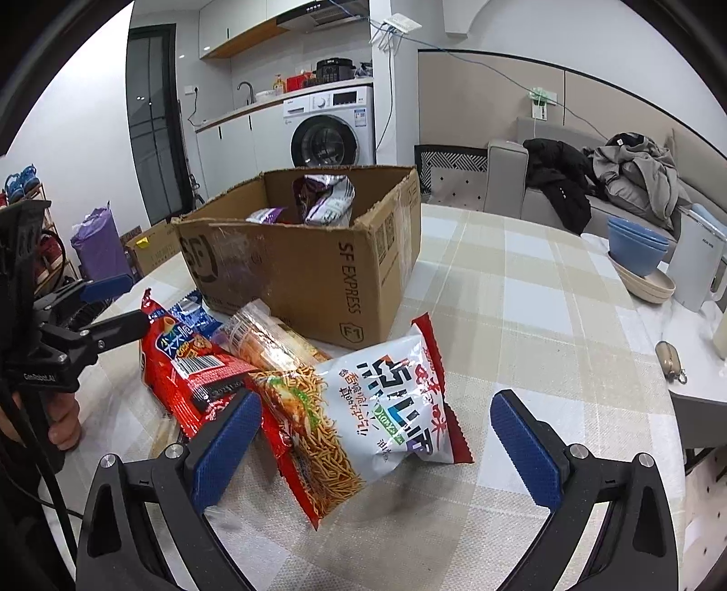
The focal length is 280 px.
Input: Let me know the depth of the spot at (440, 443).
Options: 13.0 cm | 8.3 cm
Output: 13.0 cm
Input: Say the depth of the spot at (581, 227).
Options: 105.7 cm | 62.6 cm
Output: 105.7 cm
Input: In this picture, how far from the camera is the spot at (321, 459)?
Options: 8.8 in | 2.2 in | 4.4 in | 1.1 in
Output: 4.4 in
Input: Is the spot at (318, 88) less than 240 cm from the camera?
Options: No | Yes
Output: Yes
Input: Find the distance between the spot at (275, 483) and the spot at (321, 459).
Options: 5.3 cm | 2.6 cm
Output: 5.3 cm
